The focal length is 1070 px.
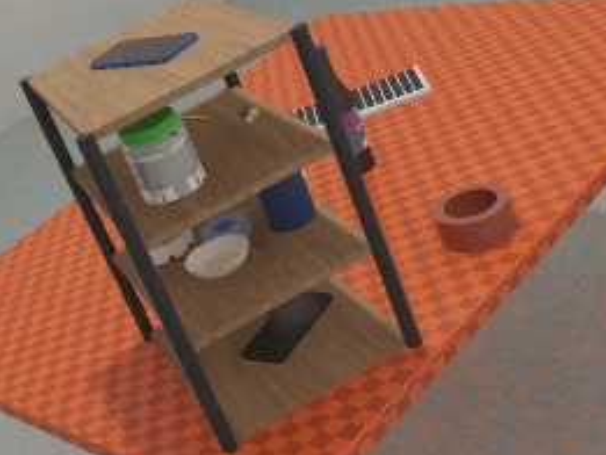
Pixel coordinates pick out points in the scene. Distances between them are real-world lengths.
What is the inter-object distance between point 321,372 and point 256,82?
1170mm

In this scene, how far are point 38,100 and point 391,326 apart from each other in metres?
0.558

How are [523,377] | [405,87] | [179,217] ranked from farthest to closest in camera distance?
[523,377]
[405,87]
[179,217]

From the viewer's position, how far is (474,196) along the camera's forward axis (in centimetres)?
159.3

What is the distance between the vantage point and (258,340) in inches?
58.30

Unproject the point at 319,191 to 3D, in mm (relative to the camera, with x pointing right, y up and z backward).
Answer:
(27, 62, -1854)

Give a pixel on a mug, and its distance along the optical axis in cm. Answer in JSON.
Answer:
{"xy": [289, 203], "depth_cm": 140.1}

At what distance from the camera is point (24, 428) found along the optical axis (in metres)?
2.781

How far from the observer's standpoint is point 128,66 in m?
1.288

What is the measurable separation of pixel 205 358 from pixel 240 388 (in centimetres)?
10.6

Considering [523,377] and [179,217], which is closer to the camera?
[179,217]

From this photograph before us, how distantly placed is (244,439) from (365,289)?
0.314m

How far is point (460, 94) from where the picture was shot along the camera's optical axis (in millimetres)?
2001

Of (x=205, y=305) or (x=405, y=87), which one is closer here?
(x=205, y=305)

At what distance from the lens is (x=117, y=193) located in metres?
1.155

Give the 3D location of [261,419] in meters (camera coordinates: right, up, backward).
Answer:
(-0.053, -0.237, -1.343)

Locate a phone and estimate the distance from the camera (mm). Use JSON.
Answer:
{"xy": [286, 328], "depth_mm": 1483}

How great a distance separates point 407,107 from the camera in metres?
2.028

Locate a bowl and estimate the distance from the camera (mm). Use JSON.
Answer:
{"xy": [217, 256], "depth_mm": 1417}

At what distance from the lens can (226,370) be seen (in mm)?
1458
